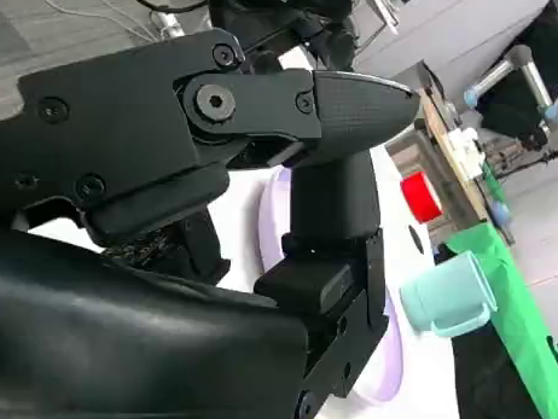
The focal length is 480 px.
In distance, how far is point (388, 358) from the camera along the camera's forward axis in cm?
38.5

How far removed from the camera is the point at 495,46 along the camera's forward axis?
2.732m

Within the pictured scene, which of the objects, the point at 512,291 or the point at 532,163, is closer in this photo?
the point at 512,291

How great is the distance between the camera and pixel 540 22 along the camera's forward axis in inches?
104.18

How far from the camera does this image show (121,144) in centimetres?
7.1

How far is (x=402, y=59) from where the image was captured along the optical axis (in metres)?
2.865

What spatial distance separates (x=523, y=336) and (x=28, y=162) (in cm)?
100.1

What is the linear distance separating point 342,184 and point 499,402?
863 millimetres

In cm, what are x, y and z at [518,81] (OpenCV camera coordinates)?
(127.9, -68.7, 245.4)

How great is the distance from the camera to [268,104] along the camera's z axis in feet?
0.278

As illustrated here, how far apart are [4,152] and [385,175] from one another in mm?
775

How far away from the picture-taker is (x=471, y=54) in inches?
109.35

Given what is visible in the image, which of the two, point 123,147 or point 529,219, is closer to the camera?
point 123,147

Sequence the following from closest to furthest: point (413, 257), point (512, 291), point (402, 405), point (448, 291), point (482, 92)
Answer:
1. point (402, 405)
2. point (448, 291)
3. point (413, 257)
4. point (512, 291)
5. point (482, 92)

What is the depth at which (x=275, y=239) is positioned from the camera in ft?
0.987

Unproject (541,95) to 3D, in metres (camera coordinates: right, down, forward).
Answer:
(1.296, -0.563, 2.256)

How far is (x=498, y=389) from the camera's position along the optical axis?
82.5 cm

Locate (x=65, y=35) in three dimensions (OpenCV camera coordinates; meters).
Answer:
(-0.639, -0.524, 1.480)

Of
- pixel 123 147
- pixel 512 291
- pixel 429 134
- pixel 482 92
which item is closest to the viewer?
pixel 123 147

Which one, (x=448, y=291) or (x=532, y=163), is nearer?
(x=448, y=291)

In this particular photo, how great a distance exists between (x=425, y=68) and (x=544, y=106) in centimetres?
62.3

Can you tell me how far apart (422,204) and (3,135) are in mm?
836

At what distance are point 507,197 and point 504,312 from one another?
93.77 inches
